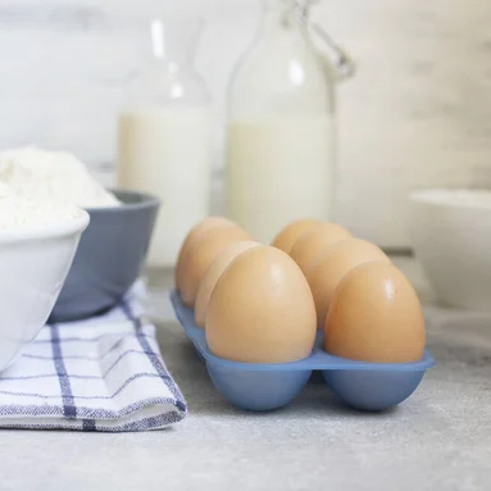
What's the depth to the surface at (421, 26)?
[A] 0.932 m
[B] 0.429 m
A
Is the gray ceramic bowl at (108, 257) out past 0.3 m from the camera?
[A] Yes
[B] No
A
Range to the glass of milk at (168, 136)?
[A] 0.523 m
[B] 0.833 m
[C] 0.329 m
B
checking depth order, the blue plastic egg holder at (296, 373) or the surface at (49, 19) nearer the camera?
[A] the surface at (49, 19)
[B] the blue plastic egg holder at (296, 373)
B
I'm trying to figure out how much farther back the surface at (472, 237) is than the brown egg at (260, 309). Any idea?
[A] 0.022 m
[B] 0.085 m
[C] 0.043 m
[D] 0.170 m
D
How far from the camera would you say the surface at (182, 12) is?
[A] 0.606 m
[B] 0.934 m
B
